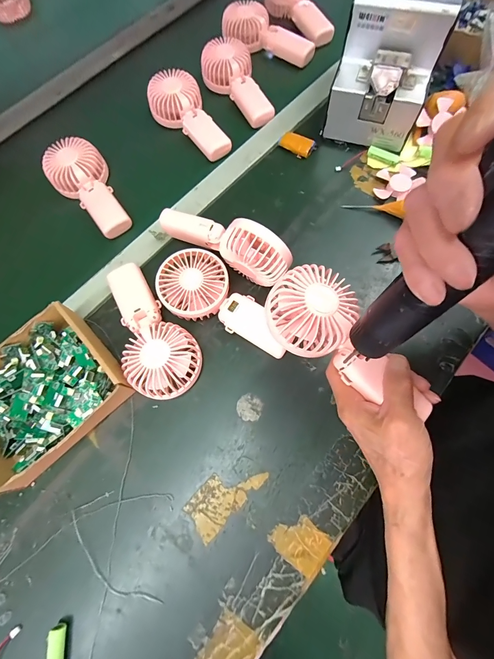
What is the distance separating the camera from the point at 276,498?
0.327 m

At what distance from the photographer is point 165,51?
61.6cm

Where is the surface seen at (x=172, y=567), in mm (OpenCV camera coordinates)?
(-77, 245, 308)

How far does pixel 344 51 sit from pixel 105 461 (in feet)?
2.017

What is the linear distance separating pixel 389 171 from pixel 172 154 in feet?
1.184

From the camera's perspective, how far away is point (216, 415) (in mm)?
359

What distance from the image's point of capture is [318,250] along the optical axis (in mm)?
421

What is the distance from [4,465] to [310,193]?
1.722ft

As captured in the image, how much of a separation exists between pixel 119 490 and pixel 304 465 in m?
0.209

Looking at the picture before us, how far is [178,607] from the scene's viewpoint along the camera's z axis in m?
0.298

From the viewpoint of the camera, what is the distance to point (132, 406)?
36.8cm

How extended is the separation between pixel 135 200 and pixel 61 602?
0.555 metres

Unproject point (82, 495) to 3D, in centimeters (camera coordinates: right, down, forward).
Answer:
(-18.2, 18.4, 33.2)

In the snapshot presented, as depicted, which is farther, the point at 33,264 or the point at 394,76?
the point at 33,264

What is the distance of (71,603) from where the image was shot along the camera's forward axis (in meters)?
0.307

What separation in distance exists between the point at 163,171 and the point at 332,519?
57.6 centimetres

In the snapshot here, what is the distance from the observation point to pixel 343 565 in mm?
394

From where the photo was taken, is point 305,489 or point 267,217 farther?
point 267,217

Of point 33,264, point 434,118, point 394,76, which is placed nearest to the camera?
point 394,76

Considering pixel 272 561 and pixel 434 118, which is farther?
pixel 434 118

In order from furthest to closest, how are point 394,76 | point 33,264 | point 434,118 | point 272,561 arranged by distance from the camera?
point 33,264
point 434,118
point 394,76
point 272,561

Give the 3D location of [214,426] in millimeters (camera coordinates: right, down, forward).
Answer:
(-38, 115, 355)

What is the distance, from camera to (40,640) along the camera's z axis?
293 millimetres
